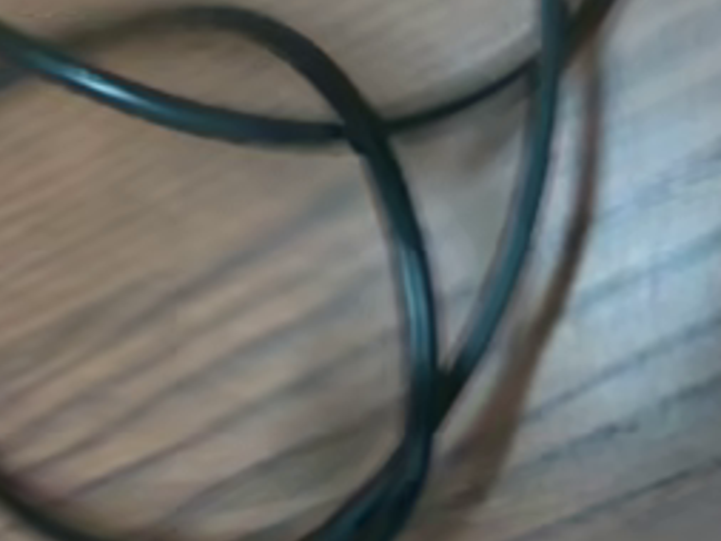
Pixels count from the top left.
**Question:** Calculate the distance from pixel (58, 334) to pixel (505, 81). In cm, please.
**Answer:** 10.6

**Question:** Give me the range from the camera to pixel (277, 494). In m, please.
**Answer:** 0.174

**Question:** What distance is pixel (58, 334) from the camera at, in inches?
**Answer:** 7.7

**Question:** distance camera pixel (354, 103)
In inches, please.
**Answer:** 6.7

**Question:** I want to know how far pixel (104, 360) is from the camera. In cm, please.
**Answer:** 19.0

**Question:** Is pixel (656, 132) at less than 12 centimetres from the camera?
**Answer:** No.

